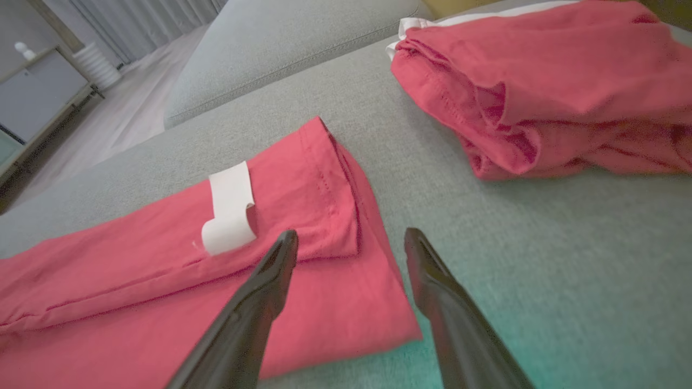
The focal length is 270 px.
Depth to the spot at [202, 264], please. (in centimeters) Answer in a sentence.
The estimated depth of the spot at [202, 264] from the camera is 13.6 centimeters.
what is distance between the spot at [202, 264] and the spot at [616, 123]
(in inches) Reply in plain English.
Straight-line distance, the spot at [202, 264] to the spot at [616, 123]: 7.9 inches.
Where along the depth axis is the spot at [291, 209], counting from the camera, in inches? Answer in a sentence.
From where the picture was taken, the spot at [291, 209] is about 5.5 inches away.
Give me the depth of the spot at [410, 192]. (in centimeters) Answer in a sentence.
In camera coordinates, the spot at [410, 192] has a depth of 14.7 centimeters.
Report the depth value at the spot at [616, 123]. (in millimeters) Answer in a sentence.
Along the camera's viewing axis, the spot at [616, 123] is 107 millimeters out.
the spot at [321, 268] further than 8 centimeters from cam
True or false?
true
